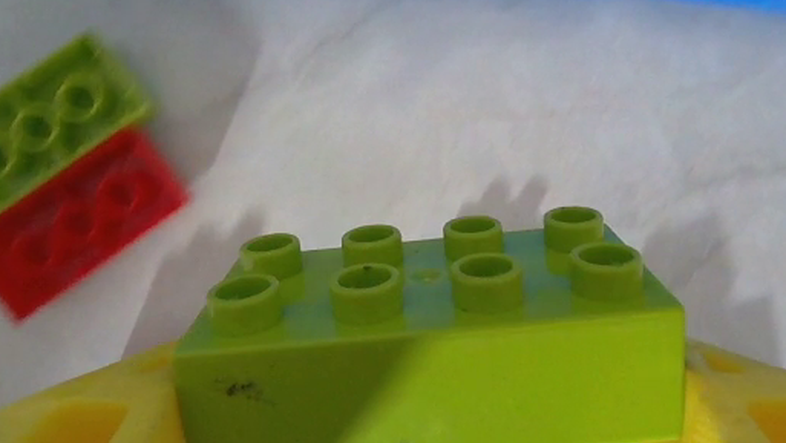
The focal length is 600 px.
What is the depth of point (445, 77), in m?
0.24
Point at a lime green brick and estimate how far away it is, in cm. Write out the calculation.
Pixel: (13, 141)
Edge pixels: (10, 82), (65, 167)
Size in pixels = sqrt((65 - 10)^2 + (167 - 82)^2) = 101 px
True size: about 3.2 cm
Depth = focal length * true size / size in pixels = 600 * 3.2 / 101 = 19.0 cm
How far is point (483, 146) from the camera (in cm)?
24.5
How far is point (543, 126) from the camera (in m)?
0.25
